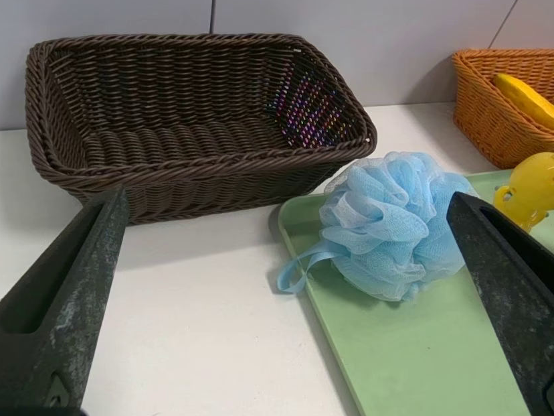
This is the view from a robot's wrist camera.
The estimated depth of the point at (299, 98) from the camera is 19.7 in.
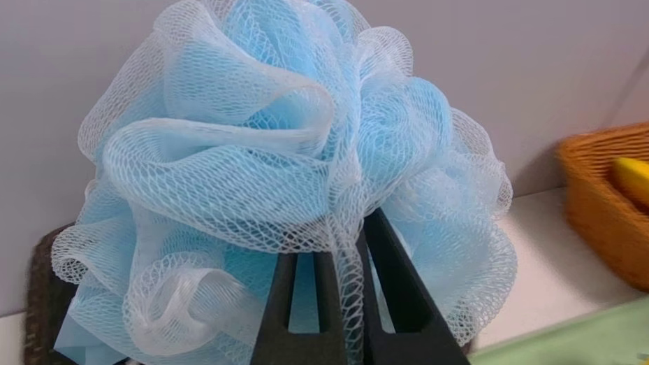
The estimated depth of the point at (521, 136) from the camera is 19.0 in.
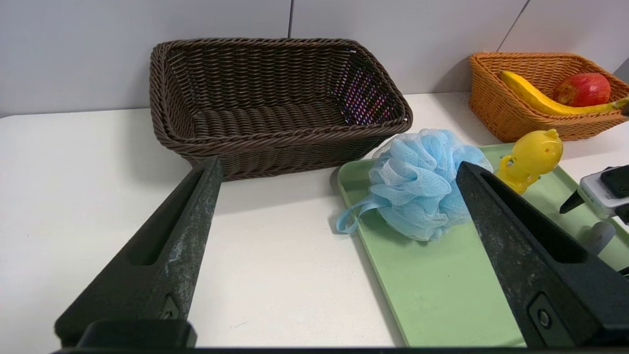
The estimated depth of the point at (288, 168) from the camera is 16.3 in.
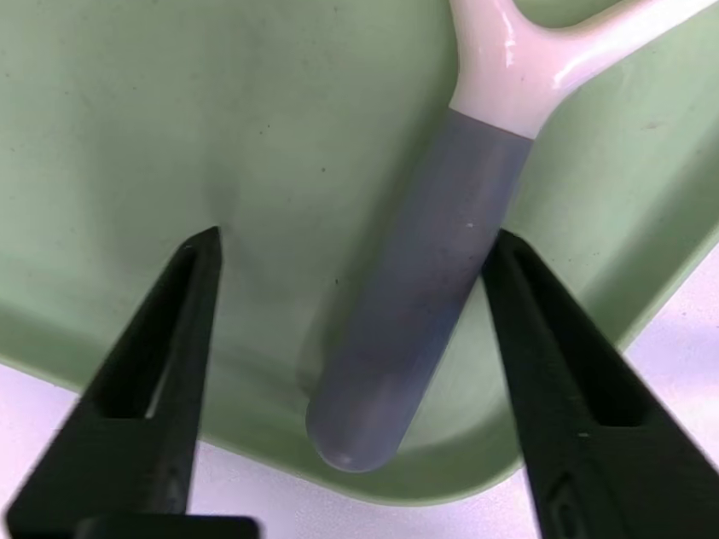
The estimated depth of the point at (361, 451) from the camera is 4.8 in.
